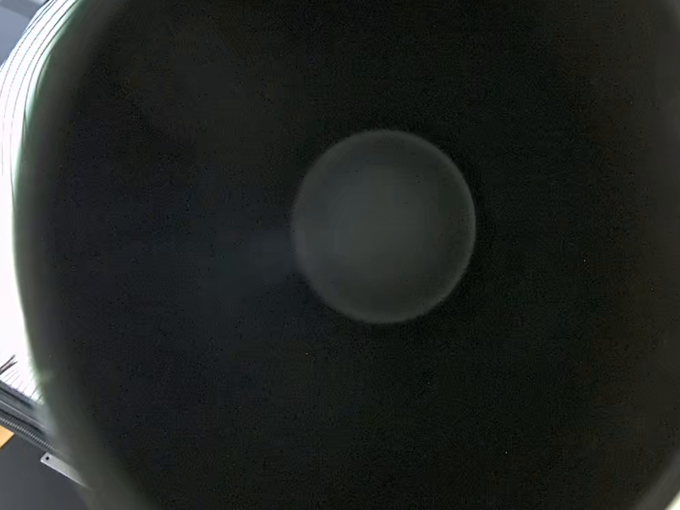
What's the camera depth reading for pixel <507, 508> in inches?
2.7
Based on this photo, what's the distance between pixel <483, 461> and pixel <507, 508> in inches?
0.5
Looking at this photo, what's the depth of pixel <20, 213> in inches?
2.7
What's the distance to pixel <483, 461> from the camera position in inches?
3.2
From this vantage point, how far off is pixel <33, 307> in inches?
2.7
